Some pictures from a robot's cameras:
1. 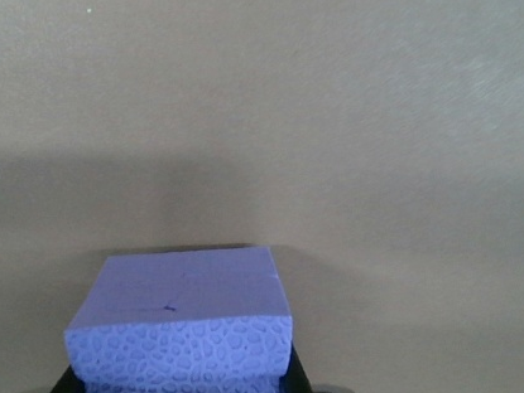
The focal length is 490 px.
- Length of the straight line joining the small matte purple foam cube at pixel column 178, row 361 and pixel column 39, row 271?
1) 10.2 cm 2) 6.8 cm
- 1
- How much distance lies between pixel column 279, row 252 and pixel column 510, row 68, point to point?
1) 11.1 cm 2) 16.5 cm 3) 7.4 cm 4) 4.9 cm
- 1
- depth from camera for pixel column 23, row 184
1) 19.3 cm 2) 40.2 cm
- 1
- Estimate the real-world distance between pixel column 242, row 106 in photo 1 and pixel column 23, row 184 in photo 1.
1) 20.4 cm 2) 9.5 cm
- 2
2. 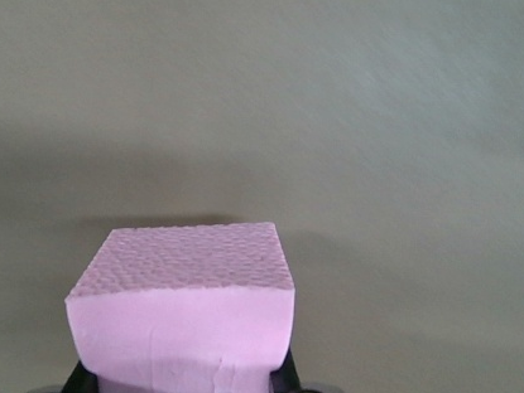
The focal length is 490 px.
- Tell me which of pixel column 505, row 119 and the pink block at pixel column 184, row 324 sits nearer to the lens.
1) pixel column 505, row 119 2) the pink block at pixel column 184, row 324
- 2
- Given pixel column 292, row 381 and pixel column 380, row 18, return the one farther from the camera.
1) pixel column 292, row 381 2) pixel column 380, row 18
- 2
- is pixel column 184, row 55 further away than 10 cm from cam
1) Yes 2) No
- 1
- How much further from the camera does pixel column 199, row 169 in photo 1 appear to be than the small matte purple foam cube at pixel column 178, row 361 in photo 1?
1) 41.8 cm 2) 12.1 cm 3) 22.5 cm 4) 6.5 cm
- 4
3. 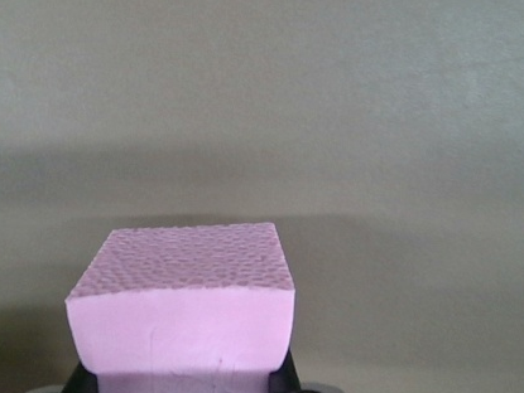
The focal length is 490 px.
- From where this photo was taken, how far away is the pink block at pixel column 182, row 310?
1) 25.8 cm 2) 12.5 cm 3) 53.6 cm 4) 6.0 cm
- 2
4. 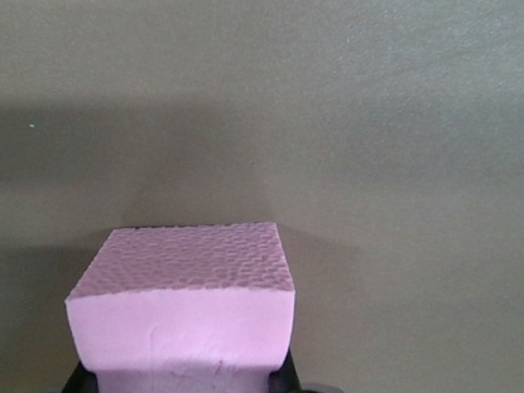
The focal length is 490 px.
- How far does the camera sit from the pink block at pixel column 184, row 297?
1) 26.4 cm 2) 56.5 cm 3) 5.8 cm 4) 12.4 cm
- 4
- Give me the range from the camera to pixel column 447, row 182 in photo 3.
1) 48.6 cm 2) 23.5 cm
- 2
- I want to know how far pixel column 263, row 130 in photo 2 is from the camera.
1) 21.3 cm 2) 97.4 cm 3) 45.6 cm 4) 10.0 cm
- 1
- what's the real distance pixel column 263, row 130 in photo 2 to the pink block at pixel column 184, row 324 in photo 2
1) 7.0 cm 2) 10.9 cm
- 2
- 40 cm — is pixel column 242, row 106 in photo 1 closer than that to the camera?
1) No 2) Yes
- 2
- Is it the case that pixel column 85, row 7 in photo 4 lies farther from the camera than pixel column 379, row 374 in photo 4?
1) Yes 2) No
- 2
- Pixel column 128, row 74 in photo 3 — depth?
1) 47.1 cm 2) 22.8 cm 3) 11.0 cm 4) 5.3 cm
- 2
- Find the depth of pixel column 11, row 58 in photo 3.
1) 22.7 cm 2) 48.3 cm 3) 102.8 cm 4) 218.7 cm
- 1
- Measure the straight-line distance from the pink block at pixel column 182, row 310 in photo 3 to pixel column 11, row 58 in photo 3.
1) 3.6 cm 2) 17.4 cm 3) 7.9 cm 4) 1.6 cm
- 2
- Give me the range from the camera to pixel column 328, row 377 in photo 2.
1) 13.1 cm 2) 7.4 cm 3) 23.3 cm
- 3
